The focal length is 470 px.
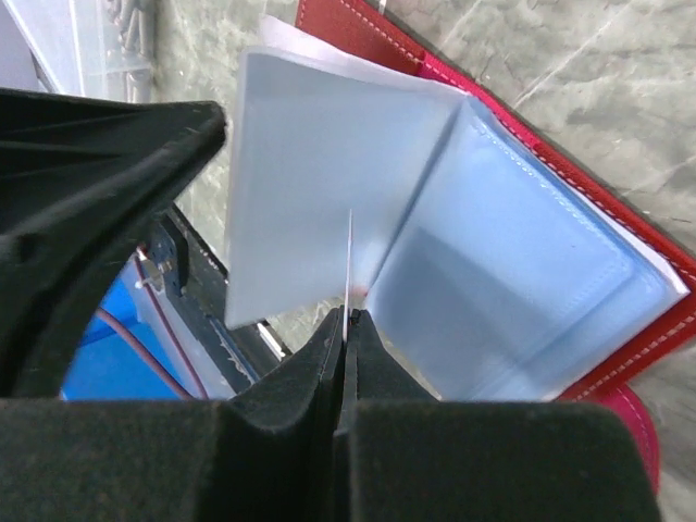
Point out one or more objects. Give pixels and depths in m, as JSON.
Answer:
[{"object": "single credit card", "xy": [349, 256], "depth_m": 0.172}]

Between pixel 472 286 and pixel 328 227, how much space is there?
0.172ft

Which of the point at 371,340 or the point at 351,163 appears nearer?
the point at 371,340

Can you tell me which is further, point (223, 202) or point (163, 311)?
point (163, 311)

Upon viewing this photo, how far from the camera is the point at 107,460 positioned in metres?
0.031

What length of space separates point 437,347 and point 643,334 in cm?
7.2

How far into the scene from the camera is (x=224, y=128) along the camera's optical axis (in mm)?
174

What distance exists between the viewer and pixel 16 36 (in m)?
0.560

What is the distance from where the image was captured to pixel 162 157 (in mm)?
155

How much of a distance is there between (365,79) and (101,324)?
0.565 meters

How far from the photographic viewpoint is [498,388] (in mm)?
156

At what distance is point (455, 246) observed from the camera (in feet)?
0.506

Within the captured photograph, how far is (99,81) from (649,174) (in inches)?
12.07

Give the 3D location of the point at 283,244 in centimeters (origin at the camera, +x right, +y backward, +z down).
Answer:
(-2.2, -16.6, -0.6)

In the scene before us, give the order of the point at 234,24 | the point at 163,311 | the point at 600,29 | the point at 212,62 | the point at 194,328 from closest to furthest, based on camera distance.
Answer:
the point at 600,29
the point at 234,24
the point at 212,62
the point at 194,328
the point at 163,311

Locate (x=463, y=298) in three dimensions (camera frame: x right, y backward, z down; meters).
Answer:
(0.039, -0.157, 0.013)

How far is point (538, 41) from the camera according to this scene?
0.116 m

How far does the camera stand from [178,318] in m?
0.474
